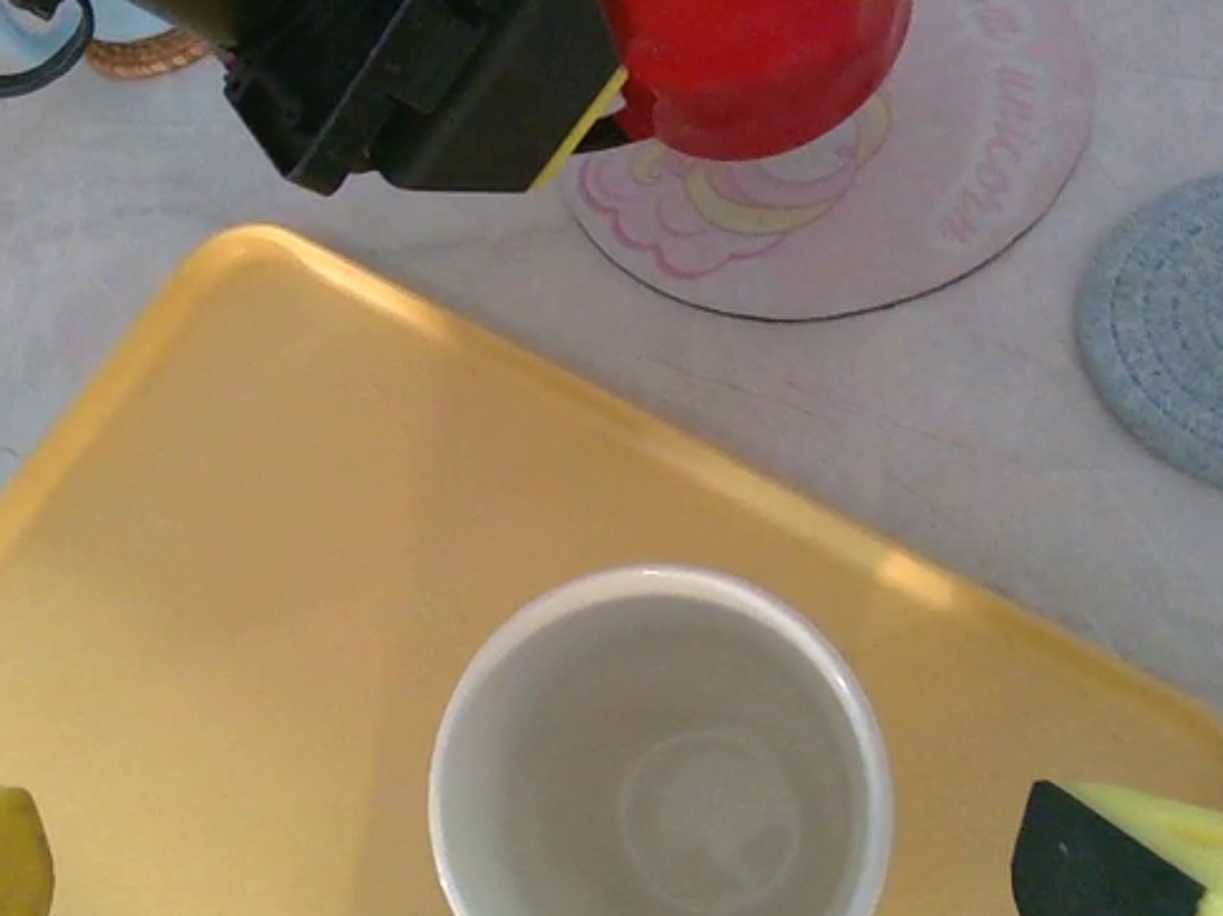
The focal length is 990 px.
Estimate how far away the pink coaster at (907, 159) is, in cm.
33.5
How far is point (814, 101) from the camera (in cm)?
25.4
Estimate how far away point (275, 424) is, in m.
0.35
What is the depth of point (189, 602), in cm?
33.3
